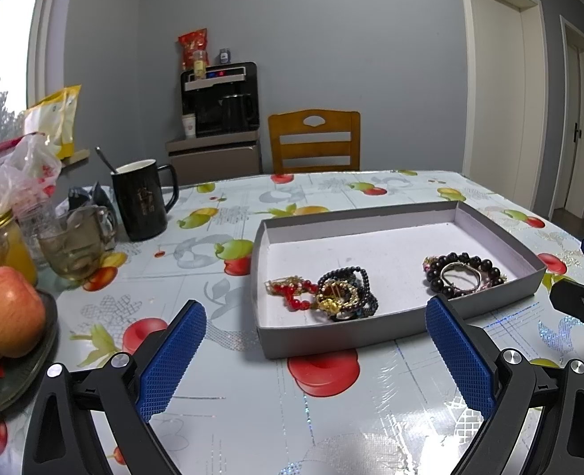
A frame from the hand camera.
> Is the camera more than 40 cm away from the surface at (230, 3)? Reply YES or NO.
YES
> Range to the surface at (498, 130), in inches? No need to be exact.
57
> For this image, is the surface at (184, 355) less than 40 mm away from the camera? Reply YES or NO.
NO
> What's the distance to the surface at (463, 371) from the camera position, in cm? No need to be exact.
7
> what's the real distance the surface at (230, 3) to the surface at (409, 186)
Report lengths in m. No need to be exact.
1.35
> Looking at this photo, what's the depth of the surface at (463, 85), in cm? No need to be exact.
126
